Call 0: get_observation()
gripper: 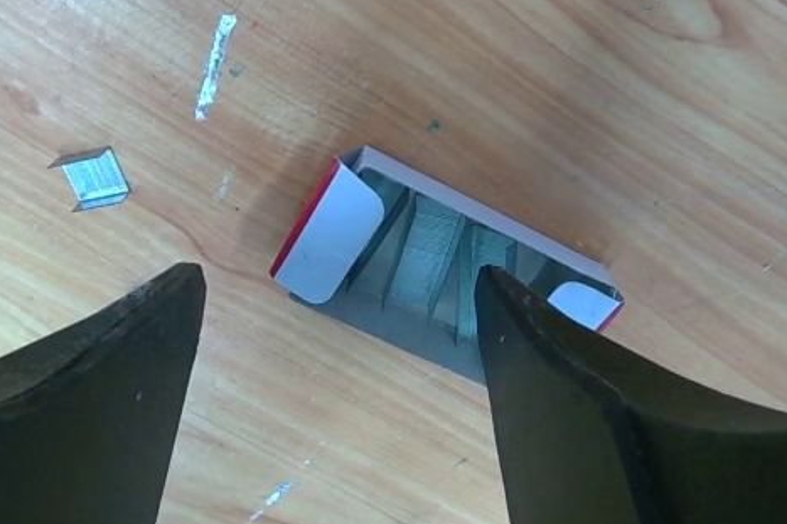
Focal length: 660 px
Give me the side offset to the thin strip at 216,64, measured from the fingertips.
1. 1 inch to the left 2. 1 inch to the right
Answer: 1
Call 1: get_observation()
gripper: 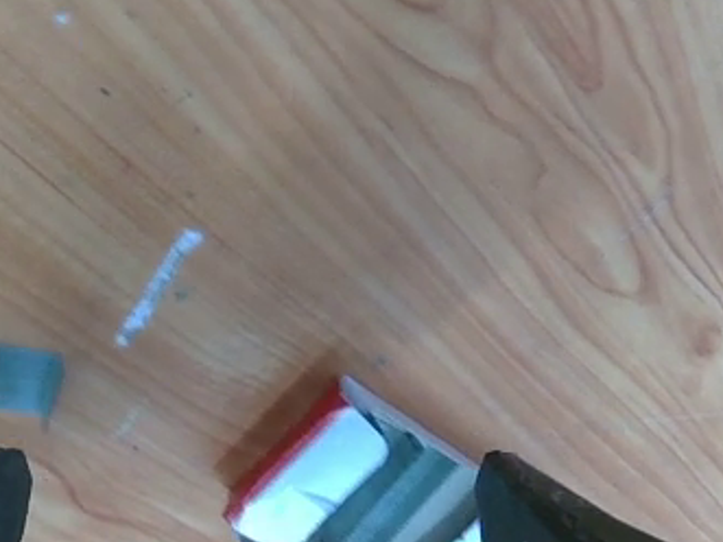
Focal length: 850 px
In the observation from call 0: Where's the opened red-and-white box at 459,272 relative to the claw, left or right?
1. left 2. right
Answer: 2
